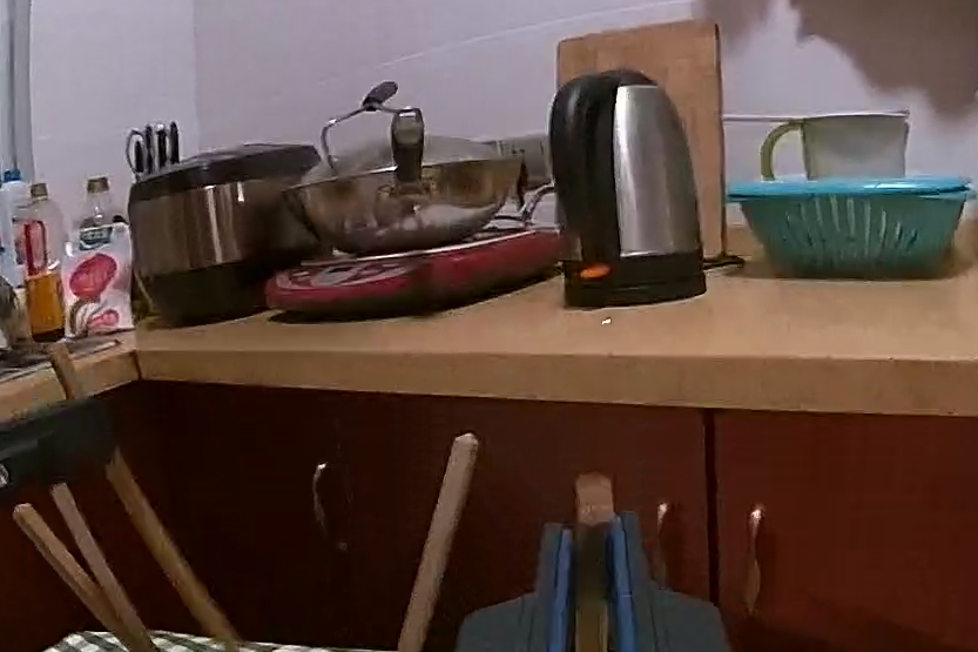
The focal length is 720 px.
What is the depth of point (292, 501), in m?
0.725
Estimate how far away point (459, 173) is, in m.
0.808
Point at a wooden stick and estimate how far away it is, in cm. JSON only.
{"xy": [461, 461], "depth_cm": 22.2}
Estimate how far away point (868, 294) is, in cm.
64.8
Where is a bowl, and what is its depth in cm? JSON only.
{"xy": [833, 227], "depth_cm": 71.6}
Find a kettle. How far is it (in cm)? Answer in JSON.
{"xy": [618, 142], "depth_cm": 65.3}
